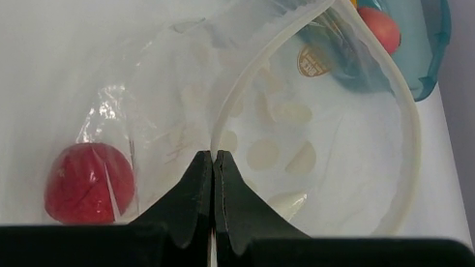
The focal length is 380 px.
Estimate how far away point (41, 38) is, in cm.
32.3
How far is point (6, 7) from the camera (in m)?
0.31
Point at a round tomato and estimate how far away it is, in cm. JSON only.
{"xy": [91, 174], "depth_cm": 28.1}
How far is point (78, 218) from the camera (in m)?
0.27
